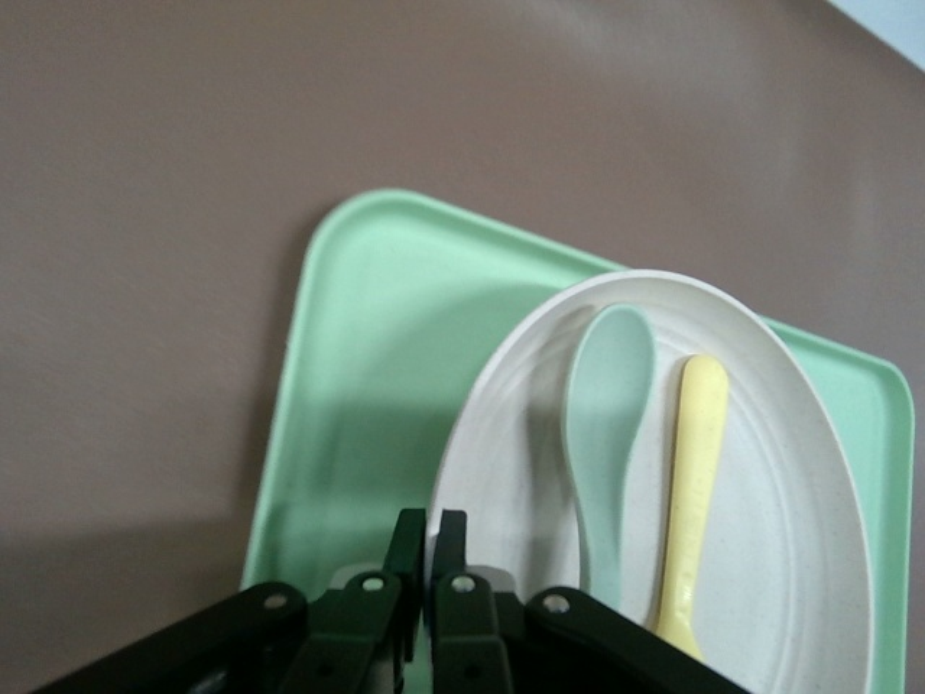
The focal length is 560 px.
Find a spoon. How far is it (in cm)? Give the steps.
Pixel: (609, 386)
Endpoints: (581, 567), (621, 306)
Size in the image = √((621 − 581)² + (567 − 306)²) = 264 px
Physical size ≈ 8.5 cm
Depth = focal length × physical size ÷ size in the image = 560 × 8.5 ÷ 264 = 18.0 cm
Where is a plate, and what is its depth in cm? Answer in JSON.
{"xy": [782, 607], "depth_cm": 20.8}
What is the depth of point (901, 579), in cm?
32.9
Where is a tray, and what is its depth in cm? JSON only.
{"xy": [415, 285], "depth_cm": 20.5}
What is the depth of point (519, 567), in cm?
17.4
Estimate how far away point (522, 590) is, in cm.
17.4
